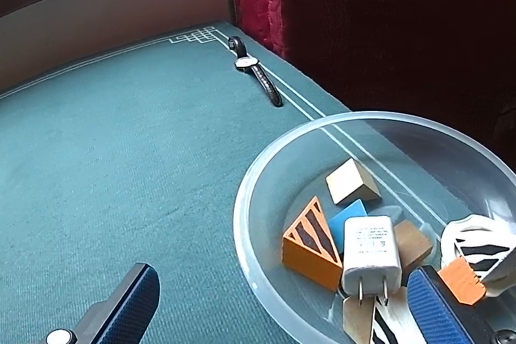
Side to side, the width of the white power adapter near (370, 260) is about 29 millimeters.
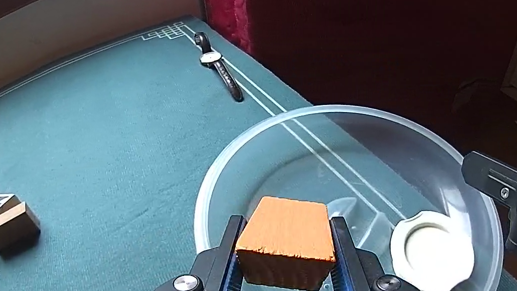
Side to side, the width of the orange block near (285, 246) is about 31 millimeters.
